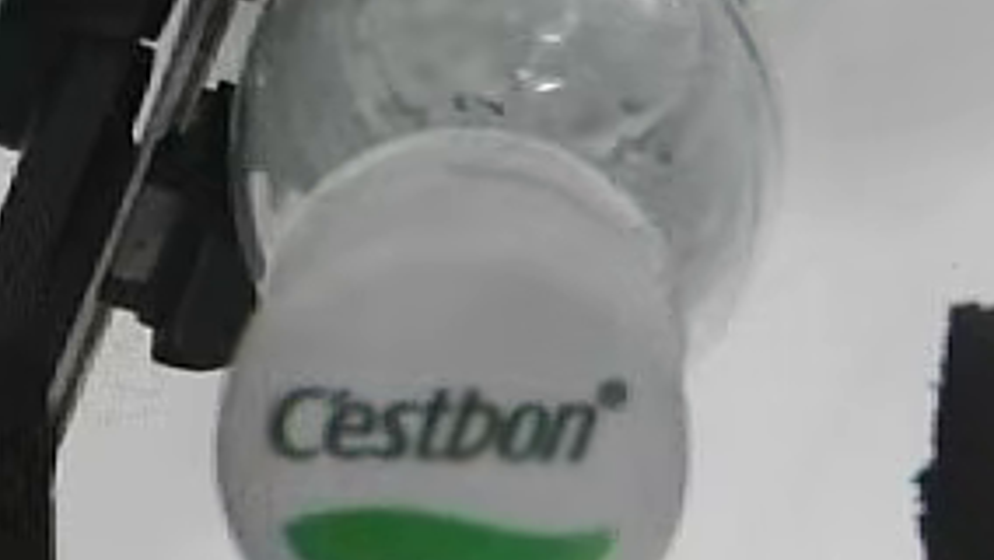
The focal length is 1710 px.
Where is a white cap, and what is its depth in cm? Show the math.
Position in the image: (453, 446)
Endpoints: (225, 402), (680, 402)
Apparent size = 680 - 225 = 455 px
Physical size ≈ 3.0 cm
Depth = focal length * physical size / apparent size = 1710 * 3.0 / 455 = 11.3 cm
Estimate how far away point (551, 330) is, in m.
0.111
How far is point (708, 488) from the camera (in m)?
0.298
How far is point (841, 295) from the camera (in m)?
0.288
